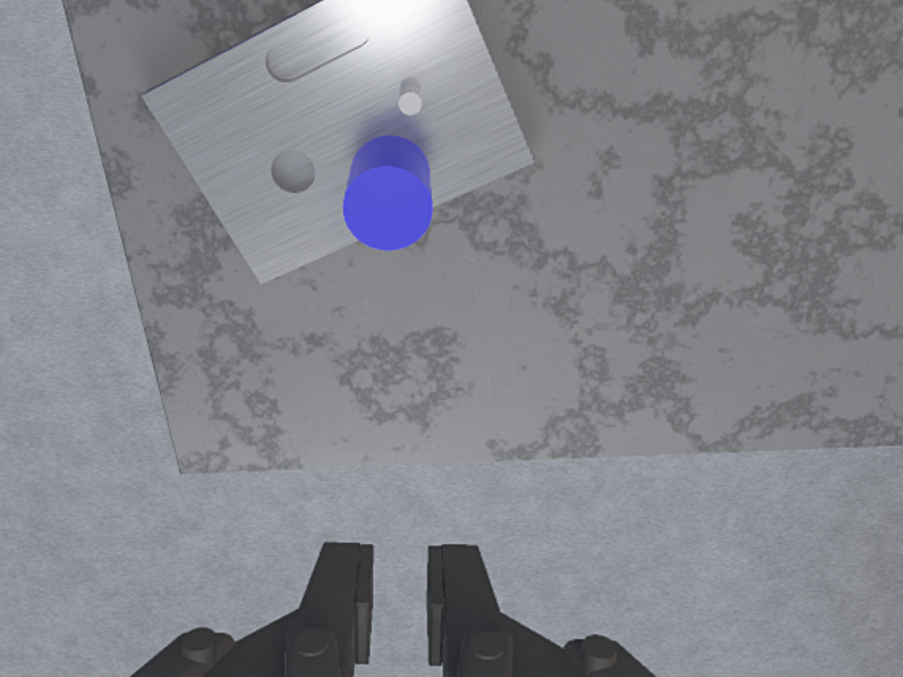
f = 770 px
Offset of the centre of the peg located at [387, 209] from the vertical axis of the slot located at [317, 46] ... 0.087 m
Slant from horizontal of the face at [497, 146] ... 0 deg
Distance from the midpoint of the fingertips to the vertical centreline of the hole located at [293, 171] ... 0.088 m
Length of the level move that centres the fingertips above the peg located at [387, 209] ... 0.054 m
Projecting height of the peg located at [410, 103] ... 0.036 m
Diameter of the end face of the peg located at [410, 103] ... 0.012 m
